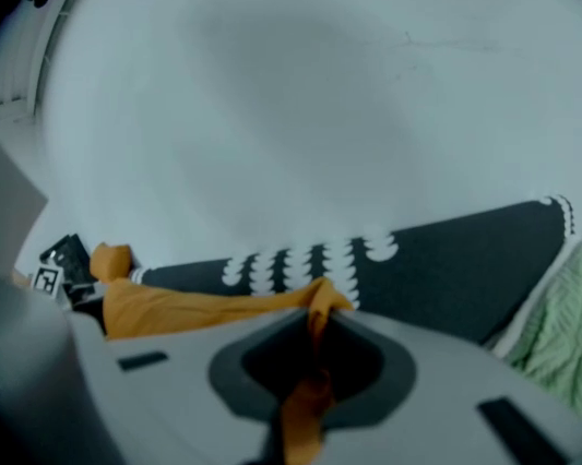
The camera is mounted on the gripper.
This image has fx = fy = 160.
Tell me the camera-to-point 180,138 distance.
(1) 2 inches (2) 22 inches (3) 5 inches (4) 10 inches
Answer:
(4)
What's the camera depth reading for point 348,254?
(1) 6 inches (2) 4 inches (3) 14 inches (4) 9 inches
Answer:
(4)
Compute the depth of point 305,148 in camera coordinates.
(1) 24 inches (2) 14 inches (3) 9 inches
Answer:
(3)
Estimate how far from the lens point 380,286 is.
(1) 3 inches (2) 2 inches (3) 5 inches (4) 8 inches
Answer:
(4)
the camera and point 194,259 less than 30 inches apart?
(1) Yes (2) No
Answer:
(1)
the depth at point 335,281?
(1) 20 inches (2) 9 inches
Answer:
(2)
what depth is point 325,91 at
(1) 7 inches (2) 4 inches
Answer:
(1)
